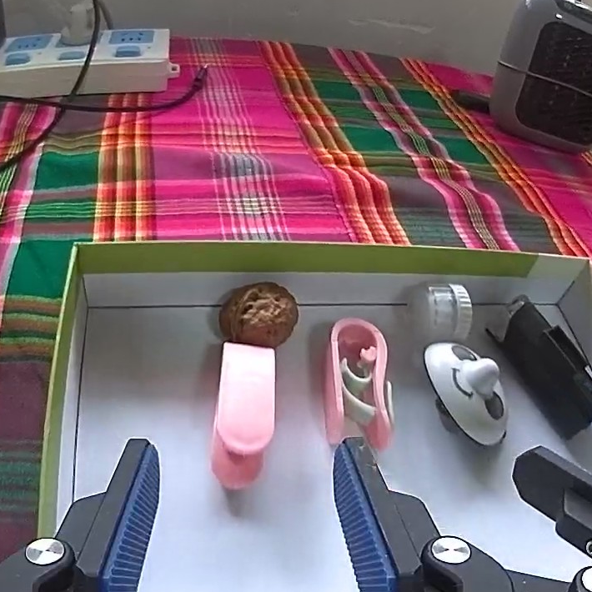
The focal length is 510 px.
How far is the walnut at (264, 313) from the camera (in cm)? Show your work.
Actual size ≈ 2.9 cm
Edge pixels: (219, 306), (298, 319)
Size in the image = √((298 - 219)² + (319 - 306)²) = 80 px
Depth = focal length · actual size / size in the image = 510 · 2.9 / 80 = 18.5 cm
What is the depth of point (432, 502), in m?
0.166
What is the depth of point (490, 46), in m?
0.522
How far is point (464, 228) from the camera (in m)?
0.273
